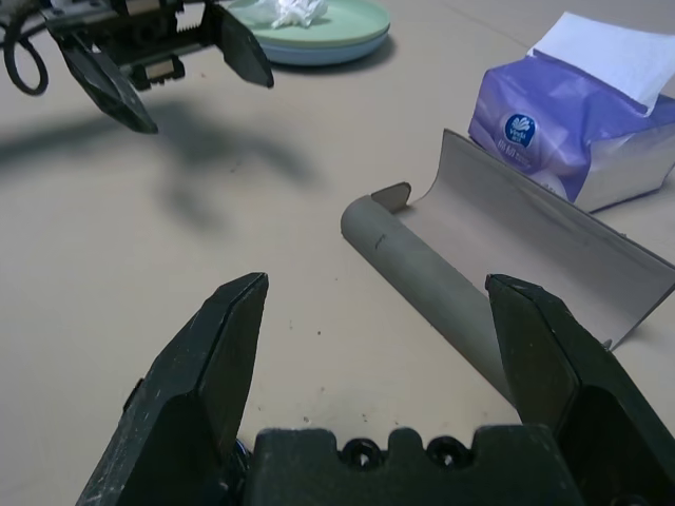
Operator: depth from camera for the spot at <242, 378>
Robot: Measured from the camera, the spot at <242, 378> is 10.0 centimetres away.
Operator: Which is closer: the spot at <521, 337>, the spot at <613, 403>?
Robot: Weighing the spot at <521, 337> against the spot at <613, 403> for camera distance, the nearer is the spot at <613, 403>.
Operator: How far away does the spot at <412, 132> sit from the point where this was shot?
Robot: Looking through the camera, the spot at <412, 132> is about 35.3 centimetres away.
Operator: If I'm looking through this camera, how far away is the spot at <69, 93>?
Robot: From where the picture was taken, the spot at <69, 93> is about 37.0 centimetres away.
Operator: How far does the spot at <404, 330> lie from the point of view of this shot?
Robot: The distance between the lens and the spot at <404, 330> is 21.5 centimetres.
